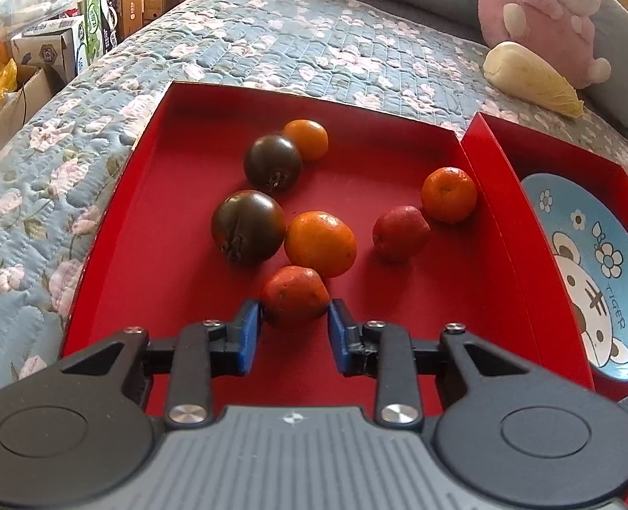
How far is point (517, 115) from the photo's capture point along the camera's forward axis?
16.03 inches

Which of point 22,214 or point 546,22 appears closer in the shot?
point 22,214

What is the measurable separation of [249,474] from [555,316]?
18.3 centimetres

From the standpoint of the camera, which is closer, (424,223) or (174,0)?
(424,223)

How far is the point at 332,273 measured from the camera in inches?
7.41

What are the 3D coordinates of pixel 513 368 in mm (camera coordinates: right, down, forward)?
(51, 30, 79)

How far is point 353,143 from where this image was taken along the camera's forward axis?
0.28 metres

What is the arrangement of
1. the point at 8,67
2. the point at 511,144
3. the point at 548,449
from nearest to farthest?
the point at 548,449
the point at 511,144
the point at 8,67

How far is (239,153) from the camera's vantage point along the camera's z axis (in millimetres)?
239

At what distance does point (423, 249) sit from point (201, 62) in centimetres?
27.3

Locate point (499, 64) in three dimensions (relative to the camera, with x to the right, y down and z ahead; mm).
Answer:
(281, -274, 424)

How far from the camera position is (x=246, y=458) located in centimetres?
5.4

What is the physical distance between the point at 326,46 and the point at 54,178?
0.34 metres

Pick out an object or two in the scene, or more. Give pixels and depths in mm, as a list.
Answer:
- larger red tray [161,192]: 204 mm
- reddish-orange fruit [293,294]: 144 mm
- small red apple [400,233]: 207 mm
- bed [275,34]: 377 mm

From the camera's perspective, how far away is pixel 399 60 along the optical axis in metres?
0.41

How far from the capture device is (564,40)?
18.14 inches

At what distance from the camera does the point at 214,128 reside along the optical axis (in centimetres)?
24.7

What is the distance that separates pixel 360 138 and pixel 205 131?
122mm
